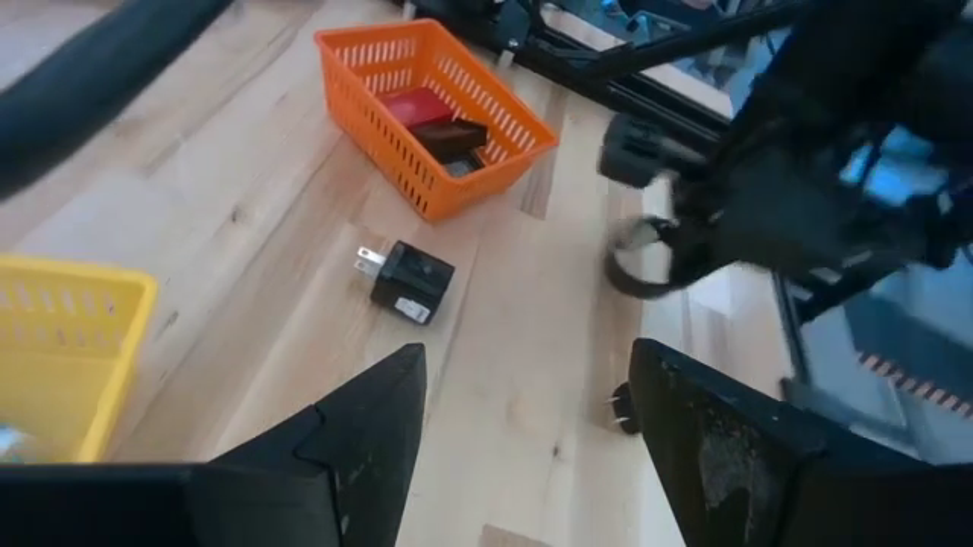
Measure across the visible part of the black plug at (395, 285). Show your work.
Real span ≈ 3.7 cm
Edges: (385, 306), (413, 248)
Apparent span = √((413 − 385)² + (306 − 248)²) = 64 px
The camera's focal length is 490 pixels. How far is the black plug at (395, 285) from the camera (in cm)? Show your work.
Depth = focal length × real span ÷ apparent span = 490 × 3.7 ÷ 64 = 28.3 cm
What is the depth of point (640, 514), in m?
0.276
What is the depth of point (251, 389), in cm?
23.9
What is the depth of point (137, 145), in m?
0.295
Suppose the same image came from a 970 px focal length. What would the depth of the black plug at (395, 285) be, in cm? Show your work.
Depth = focal length × real span ÷ apparent span = 970 × 3.7 ÷ 64 = 56.1 cm
